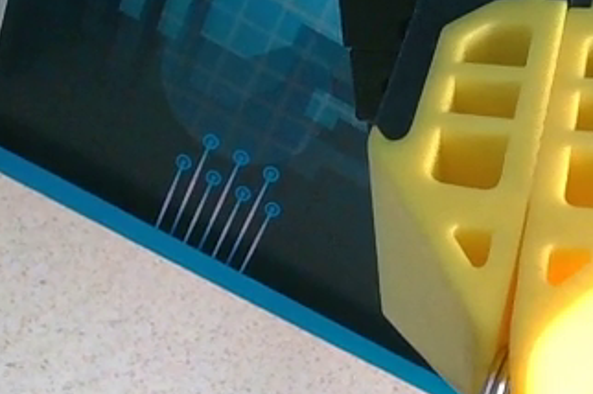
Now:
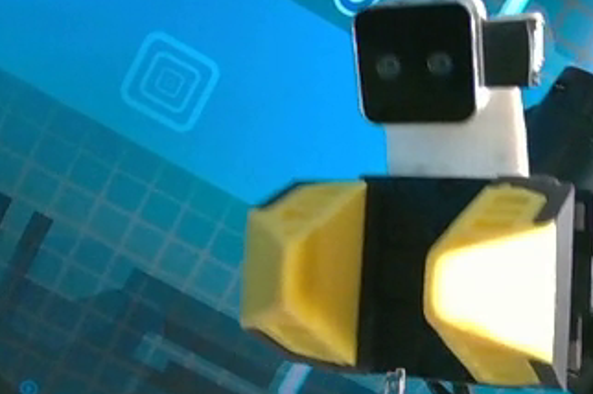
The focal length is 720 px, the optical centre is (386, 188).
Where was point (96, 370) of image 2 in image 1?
[270, 126]
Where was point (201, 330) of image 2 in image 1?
hidden
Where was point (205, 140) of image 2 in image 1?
out of view
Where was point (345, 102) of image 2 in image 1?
out of view
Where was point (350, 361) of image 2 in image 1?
moved
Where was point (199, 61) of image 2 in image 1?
out of view
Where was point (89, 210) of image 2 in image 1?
out of view
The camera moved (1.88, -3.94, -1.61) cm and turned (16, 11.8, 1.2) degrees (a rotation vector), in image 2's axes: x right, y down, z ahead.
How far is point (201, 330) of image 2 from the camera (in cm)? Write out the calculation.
Same point in image 1: hidden, so can't triangulate
Estimated depth ~ 71.3 cm
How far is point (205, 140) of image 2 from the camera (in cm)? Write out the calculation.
Same point in image 1: out of view, so can't triangulate
Estimated depth ~ 67.7 cm
